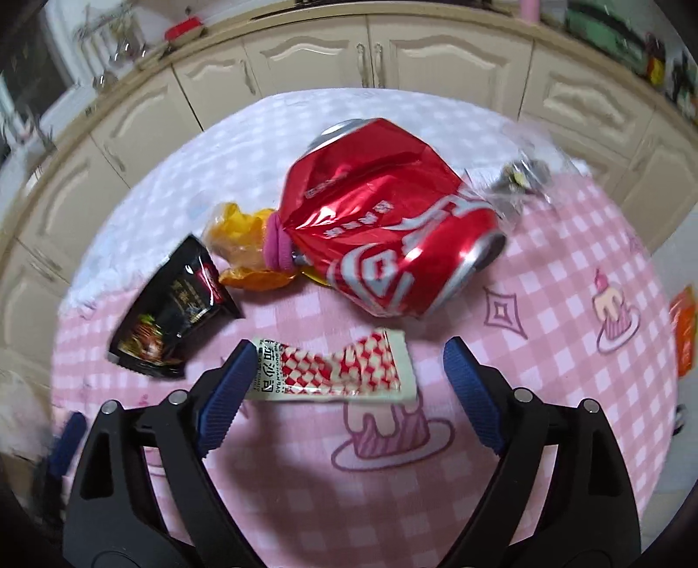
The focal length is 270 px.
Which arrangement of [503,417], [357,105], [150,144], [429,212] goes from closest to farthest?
1. [503,417]
2. [429,212]
3. [357,105]
4. [150,144]

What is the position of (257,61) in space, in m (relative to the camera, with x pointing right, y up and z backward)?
(-0.298, 0.657, -0.628)

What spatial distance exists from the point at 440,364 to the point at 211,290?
0.393 feet

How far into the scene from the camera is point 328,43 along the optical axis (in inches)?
21.23

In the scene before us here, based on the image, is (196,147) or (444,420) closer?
(444,420)

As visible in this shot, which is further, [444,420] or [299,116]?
[299,116]

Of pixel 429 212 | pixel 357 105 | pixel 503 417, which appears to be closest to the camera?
pixel 503 417

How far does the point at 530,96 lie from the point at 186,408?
2.632 feet

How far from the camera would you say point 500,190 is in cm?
14.7

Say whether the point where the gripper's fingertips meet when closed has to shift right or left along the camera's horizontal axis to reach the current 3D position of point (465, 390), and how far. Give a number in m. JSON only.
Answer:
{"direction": "right", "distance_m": 0.041}

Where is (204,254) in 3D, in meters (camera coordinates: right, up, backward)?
(-0.079, 0.008, -0.130)

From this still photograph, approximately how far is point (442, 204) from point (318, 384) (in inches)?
3.67

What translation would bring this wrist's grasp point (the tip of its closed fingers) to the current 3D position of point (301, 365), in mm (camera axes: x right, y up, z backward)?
(-24, -8, 13)

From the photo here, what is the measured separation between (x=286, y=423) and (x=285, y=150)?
199 millimetres

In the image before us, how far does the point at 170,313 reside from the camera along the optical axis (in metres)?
0.12

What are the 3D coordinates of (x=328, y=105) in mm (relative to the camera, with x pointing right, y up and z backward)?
(-23, 167, -240)

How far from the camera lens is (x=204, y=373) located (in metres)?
0.08

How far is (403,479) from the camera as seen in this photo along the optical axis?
0.295 feet

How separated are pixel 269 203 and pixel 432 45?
62.6cm

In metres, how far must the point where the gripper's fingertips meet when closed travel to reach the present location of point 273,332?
0.04

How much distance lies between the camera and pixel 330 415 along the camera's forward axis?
0.359 ft

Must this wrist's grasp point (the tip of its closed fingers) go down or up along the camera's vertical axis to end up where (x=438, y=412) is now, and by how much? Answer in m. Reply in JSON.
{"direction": "down", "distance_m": 0.027}

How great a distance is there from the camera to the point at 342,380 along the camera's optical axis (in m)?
0.11

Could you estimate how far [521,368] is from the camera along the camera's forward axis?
0.11 metres

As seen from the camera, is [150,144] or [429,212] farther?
[150,144]

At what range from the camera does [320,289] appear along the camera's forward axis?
141mm

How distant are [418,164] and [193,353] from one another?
0.16 m
